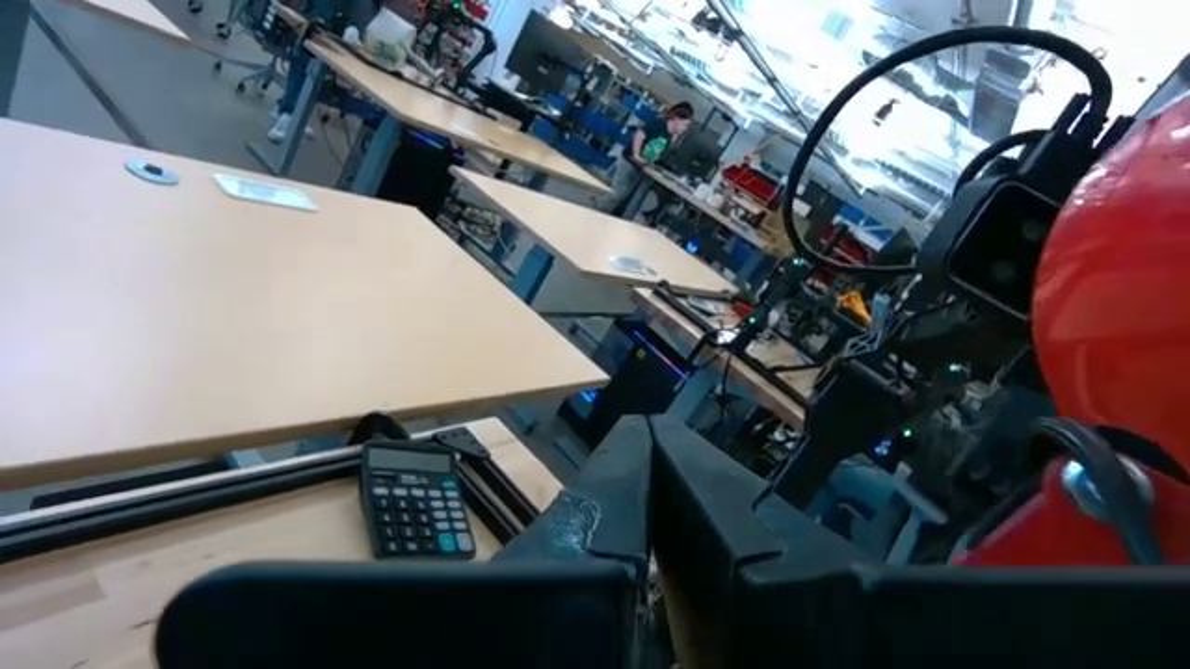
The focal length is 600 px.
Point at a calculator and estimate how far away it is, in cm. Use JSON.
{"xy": [411, 493], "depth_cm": 69.1}
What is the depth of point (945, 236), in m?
0.23
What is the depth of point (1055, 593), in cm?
3.5
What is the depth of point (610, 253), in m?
2.55
